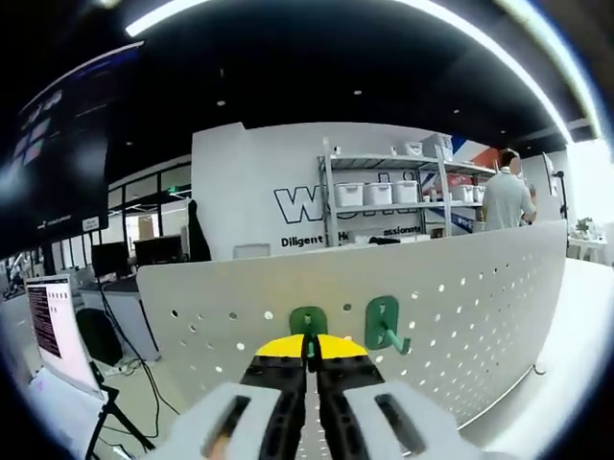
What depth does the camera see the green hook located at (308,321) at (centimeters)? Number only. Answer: 12.4
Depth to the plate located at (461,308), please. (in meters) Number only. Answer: 0.131
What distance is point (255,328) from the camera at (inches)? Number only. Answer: 5.0
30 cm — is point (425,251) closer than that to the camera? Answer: Yep.
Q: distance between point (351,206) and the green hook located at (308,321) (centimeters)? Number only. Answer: 204.0
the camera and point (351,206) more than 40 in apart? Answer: Yep.
